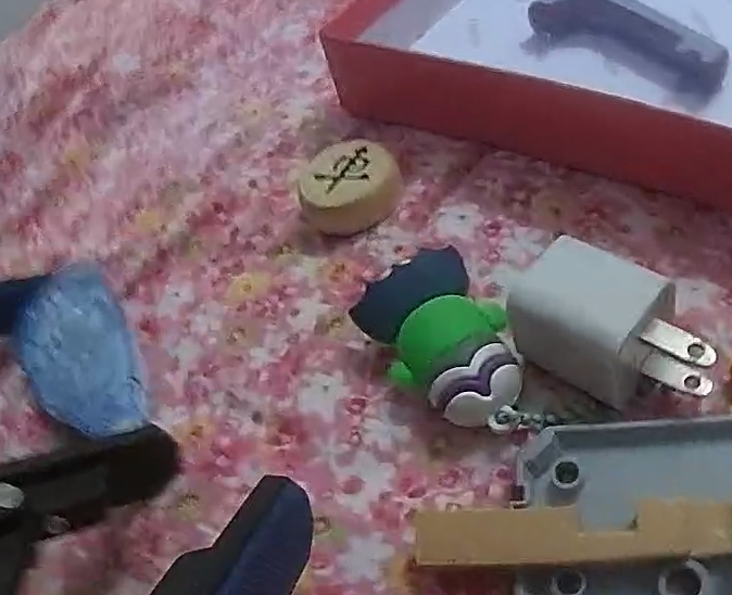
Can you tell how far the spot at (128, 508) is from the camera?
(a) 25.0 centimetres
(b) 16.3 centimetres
b

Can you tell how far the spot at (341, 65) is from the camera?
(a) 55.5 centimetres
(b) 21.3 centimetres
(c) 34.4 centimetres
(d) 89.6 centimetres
b

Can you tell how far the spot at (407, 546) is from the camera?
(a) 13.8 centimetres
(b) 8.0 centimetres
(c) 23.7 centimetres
a

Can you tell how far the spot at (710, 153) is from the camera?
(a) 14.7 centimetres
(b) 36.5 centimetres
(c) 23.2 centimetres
a

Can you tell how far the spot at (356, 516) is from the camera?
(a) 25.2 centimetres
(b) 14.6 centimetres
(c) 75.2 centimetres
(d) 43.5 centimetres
b

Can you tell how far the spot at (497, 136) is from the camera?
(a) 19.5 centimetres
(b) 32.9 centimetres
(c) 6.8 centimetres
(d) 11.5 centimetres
a

